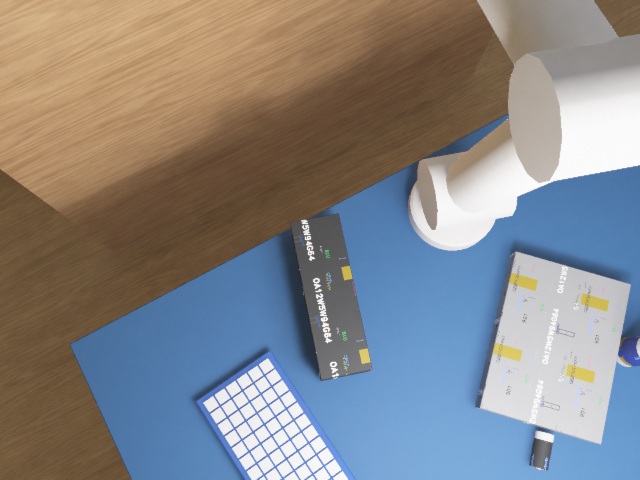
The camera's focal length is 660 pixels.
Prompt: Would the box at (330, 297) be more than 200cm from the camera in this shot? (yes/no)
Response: no

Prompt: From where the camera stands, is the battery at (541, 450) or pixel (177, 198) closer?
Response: the battery at (541, 450)

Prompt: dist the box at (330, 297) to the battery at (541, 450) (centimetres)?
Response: approximately 36.7cm

